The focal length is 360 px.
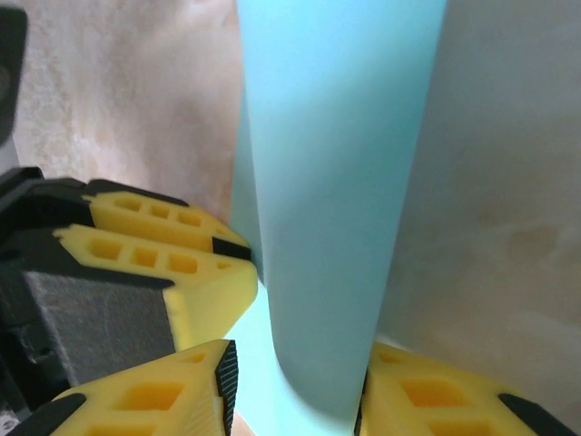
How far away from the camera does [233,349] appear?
3.60 inches

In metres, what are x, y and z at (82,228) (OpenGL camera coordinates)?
(-0.066, -0.002, -0.112)

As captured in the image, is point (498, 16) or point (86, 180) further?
point (86, 180)

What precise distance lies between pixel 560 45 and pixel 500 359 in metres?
0.065

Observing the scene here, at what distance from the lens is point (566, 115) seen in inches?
2.48

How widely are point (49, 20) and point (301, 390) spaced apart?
1.094ft

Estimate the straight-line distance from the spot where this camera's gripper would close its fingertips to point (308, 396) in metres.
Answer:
0.013

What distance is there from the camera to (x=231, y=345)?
0.293 feet

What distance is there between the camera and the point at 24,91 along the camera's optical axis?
415 mm

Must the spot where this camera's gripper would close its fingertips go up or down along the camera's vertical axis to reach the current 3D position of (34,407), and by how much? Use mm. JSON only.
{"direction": "down", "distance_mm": 25}

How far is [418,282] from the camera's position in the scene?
0.300ft

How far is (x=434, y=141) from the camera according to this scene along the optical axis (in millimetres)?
81

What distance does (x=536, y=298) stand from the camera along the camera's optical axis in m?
0.073

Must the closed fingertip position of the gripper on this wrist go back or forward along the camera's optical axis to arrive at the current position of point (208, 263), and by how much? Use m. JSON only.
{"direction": "forward", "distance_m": 0.026}

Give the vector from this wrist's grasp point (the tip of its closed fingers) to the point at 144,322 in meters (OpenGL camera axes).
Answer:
(-0.043, 0.006, -0.010)

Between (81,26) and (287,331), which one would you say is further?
(81,26)

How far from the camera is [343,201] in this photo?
0.075 meters

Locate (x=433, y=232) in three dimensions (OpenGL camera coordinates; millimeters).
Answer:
(34, -2, -86)

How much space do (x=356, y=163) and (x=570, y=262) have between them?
0.146 feet

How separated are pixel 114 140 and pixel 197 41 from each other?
0.387 feet

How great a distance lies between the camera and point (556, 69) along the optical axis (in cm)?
6.3

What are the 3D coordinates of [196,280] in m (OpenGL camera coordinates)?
(-0.029, -0.018, -0.110)

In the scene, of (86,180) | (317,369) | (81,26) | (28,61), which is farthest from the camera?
(28,61)

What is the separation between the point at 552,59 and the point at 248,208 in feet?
0.331

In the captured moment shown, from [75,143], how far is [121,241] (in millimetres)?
234

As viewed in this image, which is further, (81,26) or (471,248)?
(81,26)

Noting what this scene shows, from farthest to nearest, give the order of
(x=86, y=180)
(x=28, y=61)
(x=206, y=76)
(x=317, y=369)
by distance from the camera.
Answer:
(x=28, y=61) > (x=86, y=180) > (x=206, y=76) > (x=317, y=369)
